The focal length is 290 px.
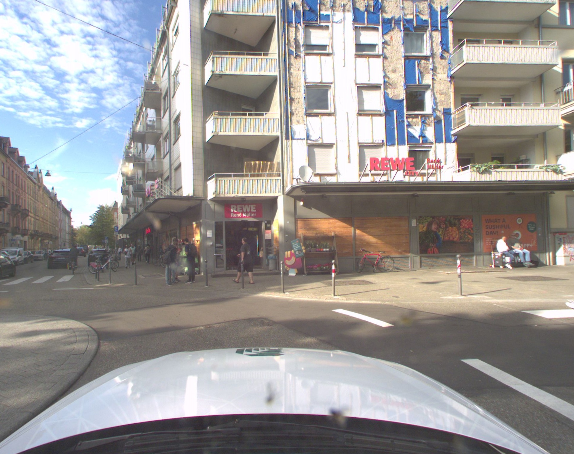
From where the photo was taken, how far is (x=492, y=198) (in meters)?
14.8

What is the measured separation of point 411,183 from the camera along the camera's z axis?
11.9m

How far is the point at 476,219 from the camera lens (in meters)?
14.6

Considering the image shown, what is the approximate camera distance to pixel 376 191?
1198cm

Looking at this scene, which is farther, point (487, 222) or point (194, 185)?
point (487, 222)

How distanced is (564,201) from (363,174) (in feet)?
33.2

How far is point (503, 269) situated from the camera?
13.6 meters

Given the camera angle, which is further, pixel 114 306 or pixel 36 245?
pixel 36 245

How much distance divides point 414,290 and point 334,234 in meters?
4.89

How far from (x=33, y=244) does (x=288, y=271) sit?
68.2m

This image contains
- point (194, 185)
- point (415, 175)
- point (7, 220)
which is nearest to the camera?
point (415, 175)

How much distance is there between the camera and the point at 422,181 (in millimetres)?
11960

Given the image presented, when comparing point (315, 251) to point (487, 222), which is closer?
point (315, 251)

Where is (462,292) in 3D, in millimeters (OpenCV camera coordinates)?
(4613, 1749, 8228)

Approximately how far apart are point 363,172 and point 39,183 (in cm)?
8065

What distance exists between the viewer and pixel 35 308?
21.7 ft

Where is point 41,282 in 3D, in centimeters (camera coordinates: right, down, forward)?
(-1168, 260, 1239)

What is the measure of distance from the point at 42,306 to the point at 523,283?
548 inches

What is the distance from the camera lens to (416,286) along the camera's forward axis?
30.5 feet

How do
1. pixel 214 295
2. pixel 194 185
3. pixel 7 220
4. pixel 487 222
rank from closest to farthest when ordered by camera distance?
pixel 214 295
pixel 194 185
pixel 487 222
pixel 7 220

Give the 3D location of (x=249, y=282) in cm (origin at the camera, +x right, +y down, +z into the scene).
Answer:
(-146, 206, 1058)

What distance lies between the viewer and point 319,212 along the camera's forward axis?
13.2 meters

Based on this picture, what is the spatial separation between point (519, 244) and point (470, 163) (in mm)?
4350
